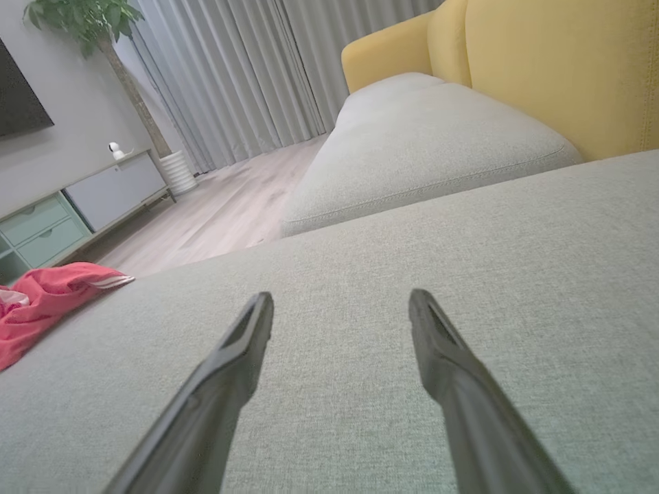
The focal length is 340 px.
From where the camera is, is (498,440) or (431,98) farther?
(431,98)

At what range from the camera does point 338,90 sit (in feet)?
11.649

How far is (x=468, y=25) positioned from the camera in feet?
4.291

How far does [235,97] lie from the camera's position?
3.729m

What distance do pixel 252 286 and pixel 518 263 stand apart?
0.246m

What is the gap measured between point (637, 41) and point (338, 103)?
3.402 metres

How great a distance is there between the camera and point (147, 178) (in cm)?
286.9

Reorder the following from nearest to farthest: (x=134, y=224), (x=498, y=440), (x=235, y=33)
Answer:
(x=498, y=440), (x=134, y=224), (x=235, y=33)

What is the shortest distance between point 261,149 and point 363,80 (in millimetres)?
1630

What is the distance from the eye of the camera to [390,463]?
0.520 ft

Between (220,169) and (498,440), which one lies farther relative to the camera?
(220,169)

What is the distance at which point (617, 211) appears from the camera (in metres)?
0.270

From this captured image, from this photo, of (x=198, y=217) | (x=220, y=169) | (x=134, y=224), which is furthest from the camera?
(x=220, y=169)

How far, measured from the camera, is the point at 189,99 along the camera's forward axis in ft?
12.483

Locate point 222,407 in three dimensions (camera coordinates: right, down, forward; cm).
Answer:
(-2.3, 3.4, 7.0)

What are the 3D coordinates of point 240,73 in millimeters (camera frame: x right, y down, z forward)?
(-908, -1776, 3610)

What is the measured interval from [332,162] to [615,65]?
521 mm

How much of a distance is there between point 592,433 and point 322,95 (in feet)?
12.549

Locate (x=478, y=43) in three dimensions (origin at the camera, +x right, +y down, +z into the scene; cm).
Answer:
(51.8, -70.6, 120.5)

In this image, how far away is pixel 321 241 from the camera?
41.1cm

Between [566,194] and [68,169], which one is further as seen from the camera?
[68,169]

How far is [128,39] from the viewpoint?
3.520 metres

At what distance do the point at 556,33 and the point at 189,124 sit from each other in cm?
398.5
